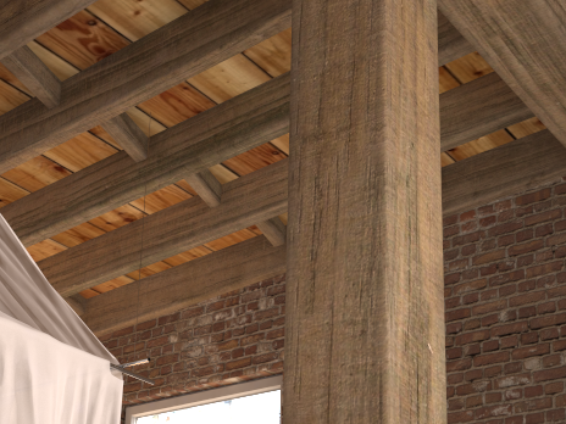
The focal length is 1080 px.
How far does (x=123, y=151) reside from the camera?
5507 millimetres

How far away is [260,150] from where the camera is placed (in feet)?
18.3

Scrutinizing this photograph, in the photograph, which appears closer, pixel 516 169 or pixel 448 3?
pixel 448 3

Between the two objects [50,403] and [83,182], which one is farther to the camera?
[83,182]

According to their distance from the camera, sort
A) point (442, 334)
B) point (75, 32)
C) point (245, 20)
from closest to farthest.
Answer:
point (442, 334)
point (245, 20)
point (75, 32)

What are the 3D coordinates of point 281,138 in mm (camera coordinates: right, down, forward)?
(-17, -357, 5488)

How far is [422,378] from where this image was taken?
8.27ft

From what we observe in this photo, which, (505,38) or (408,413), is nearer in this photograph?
(408,413)

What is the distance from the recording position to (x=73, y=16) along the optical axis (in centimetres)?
463

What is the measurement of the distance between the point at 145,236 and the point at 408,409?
3.80m

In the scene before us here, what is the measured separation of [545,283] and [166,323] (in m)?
2.44

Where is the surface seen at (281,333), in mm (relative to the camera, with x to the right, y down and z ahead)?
(-8, 678, 6056)

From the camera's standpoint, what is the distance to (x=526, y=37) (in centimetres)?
404

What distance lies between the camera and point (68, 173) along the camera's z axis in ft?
18.7

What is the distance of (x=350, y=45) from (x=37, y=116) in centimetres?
254

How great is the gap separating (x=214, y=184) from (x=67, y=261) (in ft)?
3.93

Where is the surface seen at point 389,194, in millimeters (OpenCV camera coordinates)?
(248, -38, 2605)

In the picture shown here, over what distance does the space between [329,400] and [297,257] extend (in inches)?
15.6

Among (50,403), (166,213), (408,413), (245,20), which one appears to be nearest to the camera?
(408,413)

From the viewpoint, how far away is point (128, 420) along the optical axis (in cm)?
660

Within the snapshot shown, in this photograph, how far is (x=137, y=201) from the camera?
235 inches

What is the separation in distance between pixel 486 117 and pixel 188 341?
2368 millimetres

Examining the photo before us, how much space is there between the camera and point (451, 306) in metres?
5.47
